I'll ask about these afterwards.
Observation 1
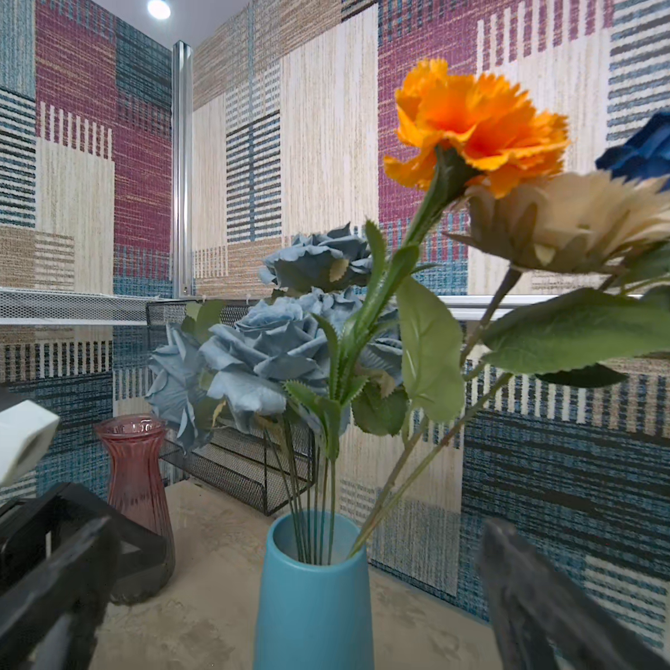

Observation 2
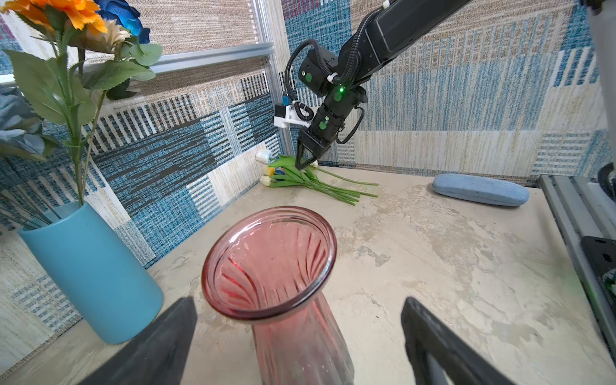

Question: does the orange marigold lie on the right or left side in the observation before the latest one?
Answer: Right

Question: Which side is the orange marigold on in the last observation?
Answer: Left

